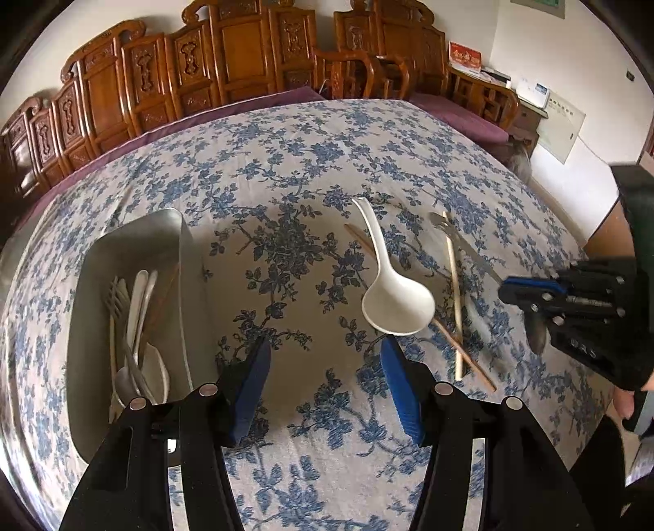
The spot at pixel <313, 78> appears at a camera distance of 92 centimeters.
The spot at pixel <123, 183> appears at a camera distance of 33 centimeters.
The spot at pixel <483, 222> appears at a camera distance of 27 centimeters.
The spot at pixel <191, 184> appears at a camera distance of 30 centimeters.
